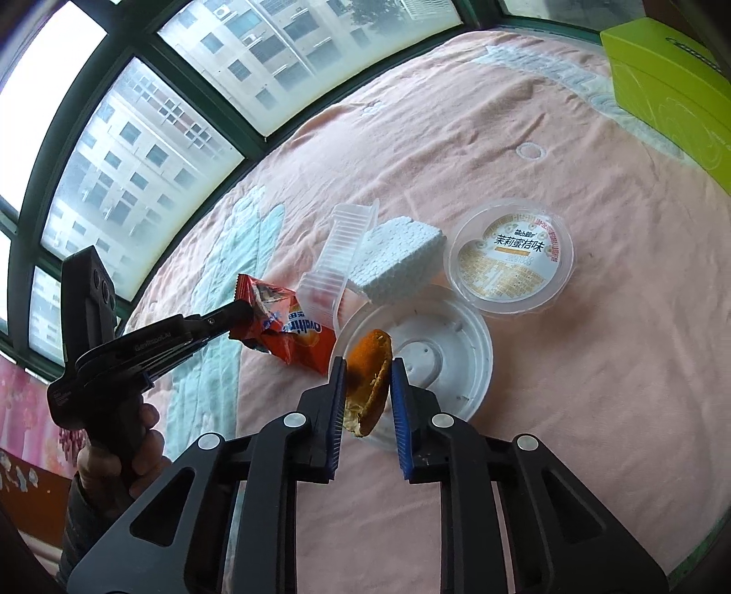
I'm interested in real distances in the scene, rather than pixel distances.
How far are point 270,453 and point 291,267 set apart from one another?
0.218 metres

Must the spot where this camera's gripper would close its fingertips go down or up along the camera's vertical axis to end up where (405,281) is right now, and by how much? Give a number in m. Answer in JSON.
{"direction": "up", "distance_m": 0.044}

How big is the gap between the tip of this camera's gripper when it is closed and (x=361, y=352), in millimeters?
11

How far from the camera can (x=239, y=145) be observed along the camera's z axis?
48.0 cm

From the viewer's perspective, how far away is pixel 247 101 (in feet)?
1.423

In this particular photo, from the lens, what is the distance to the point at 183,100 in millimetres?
368

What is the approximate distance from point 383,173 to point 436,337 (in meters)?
0.182

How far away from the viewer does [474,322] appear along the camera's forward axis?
14.1 centimetres

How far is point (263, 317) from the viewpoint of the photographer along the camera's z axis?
0.207 m

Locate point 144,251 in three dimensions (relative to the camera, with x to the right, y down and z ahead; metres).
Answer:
(-0.592, -0.116, 0.565)

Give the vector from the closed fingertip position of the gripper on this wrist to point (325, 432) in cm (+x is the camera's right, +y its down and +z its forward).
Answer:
(-1.4, 0.5, -5.2)

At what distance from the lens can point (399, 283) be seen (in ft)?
0.490

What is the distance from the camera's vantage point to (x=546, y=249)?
0.116 m

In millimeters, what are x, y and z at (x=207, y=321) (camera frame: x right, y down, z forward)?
(-118, 19, 183)

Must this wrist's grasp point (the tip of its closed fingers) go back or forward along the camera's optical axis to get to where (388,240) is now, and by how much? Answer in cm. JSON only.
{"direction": "forward", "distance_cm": 3.1}

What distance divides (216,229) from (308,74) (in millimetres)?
369

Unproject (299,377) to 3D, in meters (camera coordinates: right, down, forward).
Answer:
(-0.053, 0.063, 0.205)

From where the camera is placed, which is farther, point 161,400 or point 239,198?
point 239,198

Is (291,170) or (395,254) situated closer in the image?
(395,254)

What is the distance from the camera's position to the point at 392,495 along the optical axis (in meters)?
0.131

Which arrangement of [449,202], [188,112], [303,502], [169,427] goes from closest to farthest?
[303,502]
[449,202]
[169,427]
[188,112]

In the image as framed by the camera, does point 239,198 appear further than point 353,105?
Yes

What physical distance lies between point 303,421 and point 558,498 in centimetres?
7.6

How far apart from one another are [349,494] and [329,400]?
0.101 metres

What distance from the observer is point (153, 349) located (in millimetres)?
132

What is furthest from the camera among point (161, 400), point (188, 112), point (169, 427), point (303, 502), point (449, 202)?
point (188, 112)

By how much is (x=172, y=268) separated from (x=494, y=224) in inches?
24.44
